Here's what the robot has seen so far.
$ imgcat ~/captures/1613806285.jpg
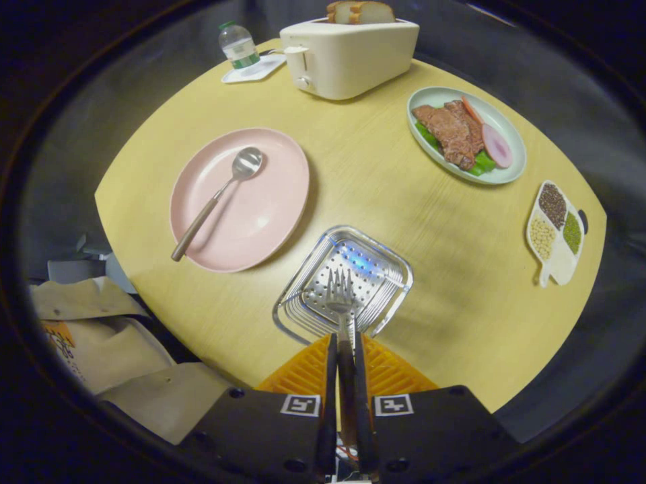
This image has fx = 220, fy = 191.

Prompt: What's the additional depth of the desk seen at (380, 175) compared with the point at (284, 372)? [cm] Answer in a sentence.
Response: Behind the point at (284, 372), at a greater camera distance, sits the desk seen at (380, 175), by 17.0 cm.

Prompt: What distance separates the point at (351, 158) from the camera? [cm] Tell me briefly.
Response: The depth of the point at (351, 158) is 26.9 cm.

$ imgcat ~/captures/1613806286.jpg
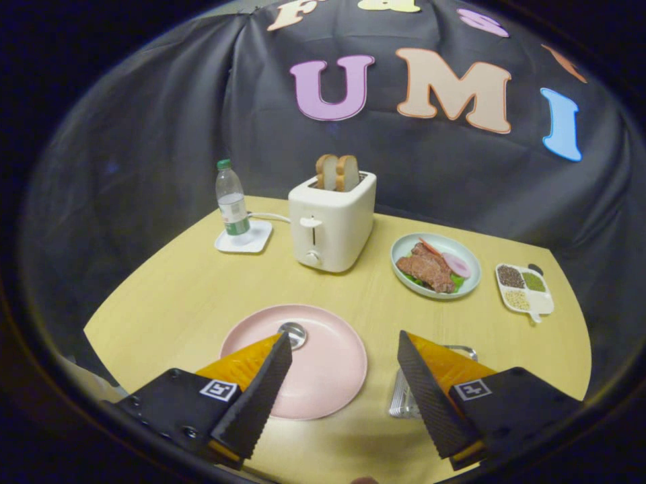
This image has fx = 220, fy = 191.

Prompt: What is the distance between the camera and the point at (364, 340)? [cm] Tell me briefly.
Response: The depth of the point at (364, 340) is 29.6 cm.

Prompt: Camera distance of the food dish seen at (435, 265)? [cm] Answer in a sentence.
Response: From the viewpoint of this photo, the food dish seen at (435, 265) is 37.1 cm away.

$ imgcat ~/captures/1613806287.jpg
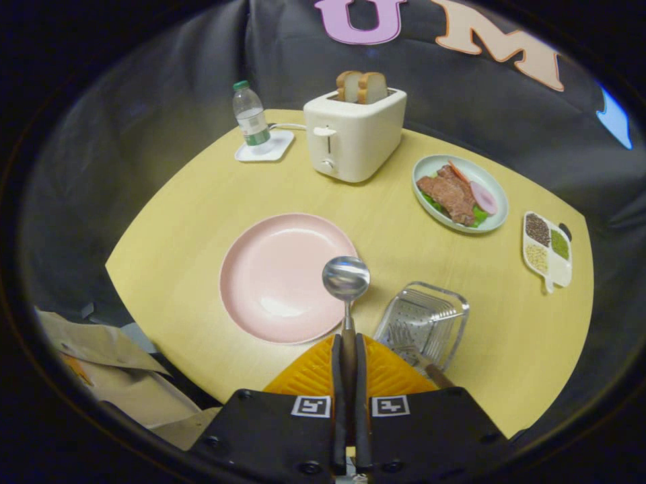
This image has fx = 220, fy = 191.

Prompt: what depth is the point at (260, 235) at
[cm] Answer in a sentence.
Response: The camera is separated from the point at (260, 235) by 34.7 cm.

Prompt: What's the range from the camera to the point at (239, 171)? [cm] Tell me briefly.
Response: The depth at the point at (239, 171) is 46.8 cm.

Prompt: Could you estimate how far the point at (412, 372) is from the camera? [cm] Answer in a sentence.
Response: The camera is separated from the point at (412, 372) by 8.2 cm.

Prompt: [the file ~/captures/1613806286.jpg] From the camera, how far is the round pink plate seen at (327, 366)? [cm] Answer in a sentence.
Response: Looking through the camera, the round pink plate seen at (327, 366) is about 25.5 cm away.

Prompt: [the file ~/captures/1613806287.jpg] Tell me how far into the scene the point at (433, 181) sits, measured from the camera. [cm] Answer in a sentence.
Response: The point at (433, 181) appears at a camera distance of 35.0 cm.

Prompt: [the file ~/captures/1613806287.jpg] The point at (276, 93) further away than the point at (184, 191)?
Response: yes

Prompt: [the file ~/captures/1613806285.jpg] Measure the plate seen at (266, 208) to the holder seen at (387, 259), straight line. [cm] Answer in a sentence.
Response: The distance separating the plate seen at (266, 208) and the holder seen at (387, 259) is roughly 16.4 cm.

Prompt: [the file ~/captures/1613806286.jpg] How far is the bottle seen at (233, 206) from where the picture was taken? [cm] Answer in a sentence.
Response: Looking through the camera, the bottle seen at (233, 206) is about 45.8 cm away.

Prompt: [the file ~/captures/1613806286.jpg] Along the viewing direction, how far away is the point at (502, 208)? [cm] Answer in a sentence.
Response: The distance between the lens and the point at (502, 208) is 51.7 cm.

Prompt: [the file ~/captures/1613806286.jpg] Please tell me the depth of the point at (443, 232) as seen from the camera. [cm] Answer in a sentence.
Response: Relative to the camera, the point at (443, 232) sits at a depth of 54.4 cm.

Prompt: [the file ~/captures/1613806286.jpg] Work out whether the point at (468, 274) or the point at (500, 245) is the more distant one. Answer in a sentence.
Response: Between the point at (468, 274) and the point at (500, 245), the object deeper in the scene is the point at (500, 245).

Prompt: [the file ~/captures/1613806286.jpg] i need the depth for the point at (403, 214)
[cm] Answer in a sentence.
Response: The estimated depth of the point at (403, 214) from the camera is 69.9 cm.

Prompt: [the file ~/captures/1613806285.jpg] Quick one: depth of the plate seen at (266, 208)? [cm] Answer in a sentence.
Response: The estimated depth of the plate seen at (266, 208) from the camera is 27.1 cm.

